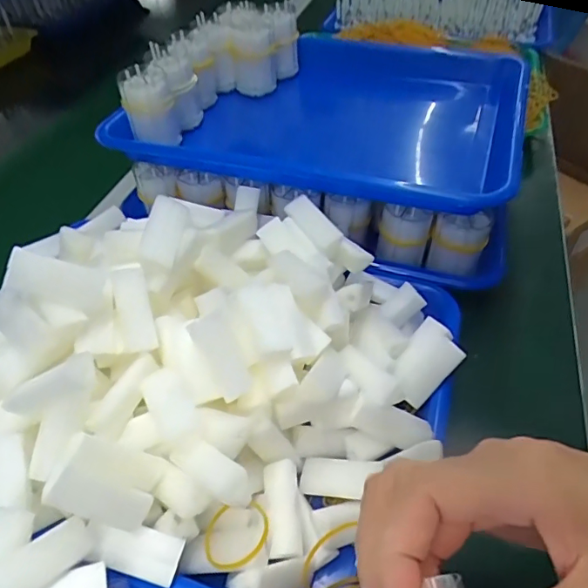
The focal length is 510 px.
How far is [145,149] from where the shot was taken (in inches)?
15.53

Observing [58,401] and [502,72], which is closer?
[58,401]

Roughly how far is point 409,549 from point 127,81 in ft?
1.207

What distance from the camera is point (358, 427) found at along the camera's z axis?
285 mm

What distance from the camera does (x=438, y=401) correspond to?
0.307m

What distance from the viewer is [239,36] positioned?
1.523ft

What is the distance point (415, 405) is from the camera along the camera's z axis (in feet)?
1.016

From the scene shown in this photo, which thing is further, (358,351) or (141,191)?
(141,191)

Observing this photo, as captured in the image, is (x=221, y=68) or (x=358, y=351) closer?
(x=358, y=351)

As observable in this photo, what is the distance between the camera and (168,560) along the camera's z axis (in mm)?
234

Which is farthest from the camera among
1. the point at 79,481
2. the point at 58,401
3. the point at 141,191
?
the point at 141,191

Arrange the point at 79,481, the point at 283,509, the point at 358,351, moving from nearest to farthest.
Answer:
the point at 79,481 → the point at 283,509 → the point at 358,351

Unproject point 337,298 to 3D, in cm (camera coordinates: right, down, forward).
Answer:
(2.6, 0.3, 30.7)

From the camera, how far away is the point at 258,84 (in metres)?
0.485

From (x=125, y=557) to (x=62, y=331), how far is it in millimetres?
111

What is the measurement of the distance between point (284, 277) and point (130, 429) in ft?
0.390

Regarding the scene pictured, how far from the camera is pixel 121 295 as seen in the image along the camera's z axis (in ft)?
0.905

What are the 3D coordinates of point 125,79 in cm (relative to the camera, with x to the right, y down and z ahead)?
(-12.9, -16.5, 38.6)

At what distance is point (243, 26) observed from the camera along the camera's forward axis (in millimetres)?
466

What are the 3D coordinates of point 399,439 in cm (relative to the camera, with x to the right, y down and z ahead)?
(5.9, 8.2, 28.5)

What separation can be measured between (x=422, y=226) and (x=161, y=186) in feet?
0.712

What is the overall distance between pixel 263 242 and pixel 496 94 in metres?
0.317

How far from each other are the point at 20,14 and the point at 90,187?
287 millimetres
